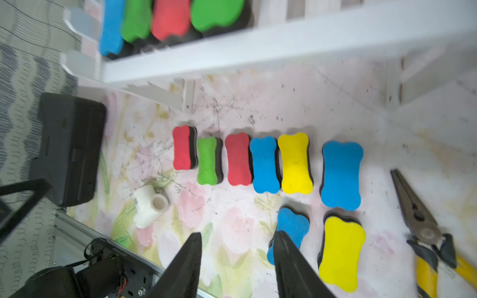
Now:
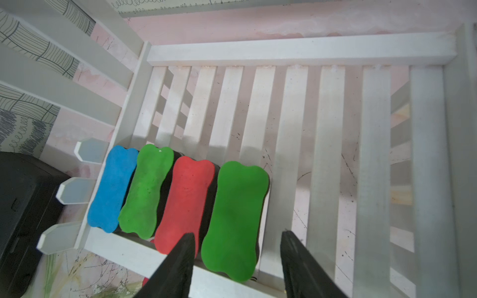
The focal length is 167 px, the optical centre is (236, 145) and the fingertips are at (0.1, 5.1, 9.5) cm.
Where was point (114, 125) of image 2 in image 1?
out of view
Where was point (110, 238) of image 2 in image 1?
[120, 64]
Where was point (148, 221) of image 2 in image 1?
[144, 18]
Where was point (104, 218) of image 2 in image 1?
[111, 42]
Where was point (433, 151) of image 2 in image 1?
out of view
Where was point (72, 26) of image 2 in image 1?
out of view
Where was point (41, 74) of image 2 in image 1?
out of view
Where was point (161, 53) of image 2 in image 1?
out of view
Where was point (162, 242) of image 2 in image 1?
[158, 26]
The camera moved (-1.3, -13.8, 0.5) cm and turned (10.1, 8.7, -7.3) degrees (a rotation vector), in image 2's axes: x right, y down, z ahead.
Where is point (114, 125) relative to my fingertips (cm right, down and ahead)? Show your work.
Same point in image 1: out of view, so can't triangulate
Depth ≈ 17.2 cm
Right of the camera = (x - centre x) · depth / focal length = (114 - 236) · 17.2 / 167 = -12.6 cm
Down from the camera = (y - centre y) · depth / focal length = (125 - 145) · 17.2 / 167 = -2.1 cm
From the fingertips = (right, down, depth) - fingertips = (-12.6, -2.1, 17.2) - (0.1, 5.1, 9.5) = (-12.7, -7.2, 7.7) cm
Would closing now pinch that exact spot? no
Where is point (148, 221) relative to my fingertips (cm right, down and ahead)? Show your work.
Same point in image 1: (144, 18)
Lens distortion: small
Without the rotation = (144, 18) rotated by (-10.1, -8.7, 7.3) degrees = (137, 40)
Shift in y = 40 - 221 = -181 px
Pixels from centre = 40 - 145 = -105 px
Depth = (focal length · move down - pixels from centre · move ahead) / shift = (167 · (-13.8) - (-105) · 0.5) / (-181) = (-2304.6 - (-52.5)) / (-181) = -2252.1 / (-181) = 12.4 cm
Right of the camera ≈ -6.5 cm
Down from the camera ≈ 5.2 cm
From the fingertips = (right, down, depth) - fingertips = (-6.5, 5.2, 12.4) - (0.1, 5.1, 9.5) = (-6.6, 0.1, 2.9) cm
Would closing now pinch that exact spot? no
